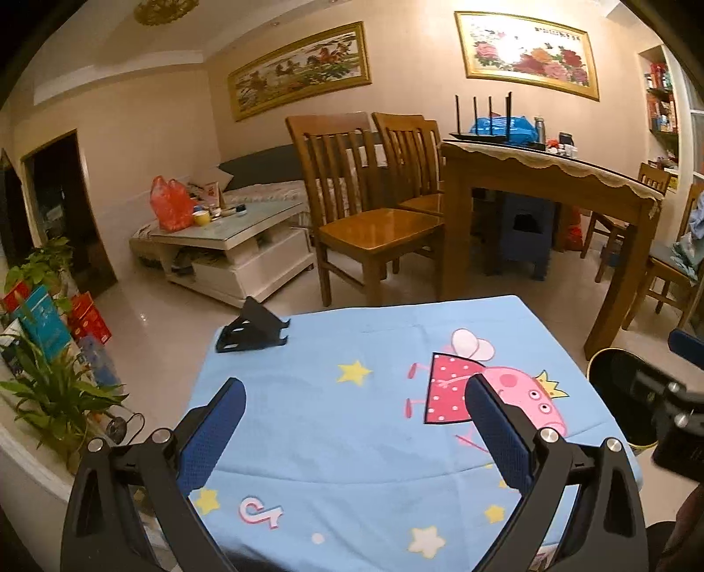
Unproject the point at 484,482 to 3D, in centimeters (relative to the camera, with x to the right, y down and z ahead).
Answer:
(14.7, 20.2, 22.8)

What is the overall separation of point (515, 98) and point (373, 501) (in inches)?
102.55

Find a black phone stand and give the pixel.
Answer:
(250, 328)

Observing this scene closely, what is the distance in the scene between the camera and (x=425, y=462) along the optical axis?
0.271 m

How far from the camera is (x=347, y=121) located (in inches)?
42.10

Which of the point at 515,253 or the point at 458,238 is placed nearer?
the point at 458,238

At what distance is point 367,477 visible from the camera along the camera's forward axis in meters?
0.266

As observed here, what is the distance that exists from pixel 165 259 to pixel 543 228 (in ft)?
8.855

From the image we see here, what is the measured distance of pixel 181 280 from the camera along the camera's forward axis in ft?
5.639

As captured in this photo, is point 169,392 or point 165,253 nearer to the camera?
point 169,392

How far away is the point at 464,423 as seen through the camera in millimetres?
304

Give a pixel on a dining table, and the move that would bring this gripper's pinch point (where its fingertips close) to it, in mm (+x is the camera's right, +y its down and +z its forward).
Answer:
(549,175), offset (621, -439, 483)

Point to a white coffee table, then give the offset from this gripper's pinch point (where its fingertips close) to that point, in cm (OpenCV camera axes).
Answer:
(229, 246), offset (-59.5, -31.0, 104.8)

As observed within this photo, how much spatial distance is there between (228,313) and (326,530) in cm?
143.0

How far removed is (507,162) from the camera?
66.7 cm

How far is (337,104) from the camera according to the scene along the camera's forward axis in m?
2.150

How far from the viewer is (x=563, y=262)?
1.553 meters

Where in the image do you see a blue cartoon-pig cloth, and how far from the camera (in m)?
(352, 417), 0.341 m

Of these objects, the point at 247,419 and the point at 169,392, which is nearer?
the point at 247,419

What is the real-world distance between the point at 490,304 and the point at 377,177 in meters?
0.978

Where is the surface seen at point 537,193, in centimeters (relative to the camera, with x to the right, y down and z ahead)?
(59.7, -35.6, 67.3)
